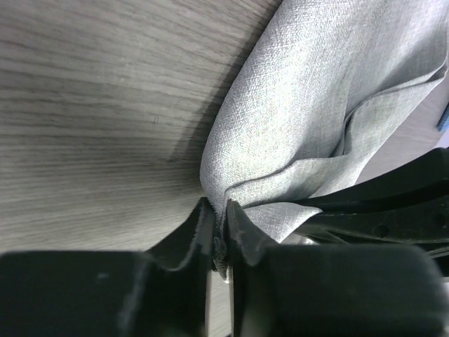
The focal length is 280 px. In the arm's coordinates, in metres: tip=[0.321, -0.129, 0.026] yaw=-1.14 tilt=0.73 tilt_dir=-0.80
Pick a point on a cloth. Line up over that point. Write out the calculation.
Cloth: pixel (335, 73)
Where the gripper would land: (201, 189)
Gap right in the image ≈ 0.101 m
Gap up in the image ≈ 0.048 m
Image right, in the arm's axes = (cos(yaw), sin(yaw)) = (cos(-1.14), sin(-1.14)) = (0.418, -0.909)
Image up, in the arm's axes = (-sin(yaw), cos(yaw)) = (0.909, 0.418)
Move = gap right × image right + gap up × image up = 0.101 × (0.418, -0.909) + 0.048 × (0.909, 0.418) = (0.086, -0.072) m
New position = tip + move = (0.321, -0.129) + (0.086, -0.072) = (0.407, -0.201) m
Length of the move = √(0.086² + (-0.072)²) = 0.112 m
Lined up before the move (within 0.02 m)? 0.112 ≥ 0.02, so no
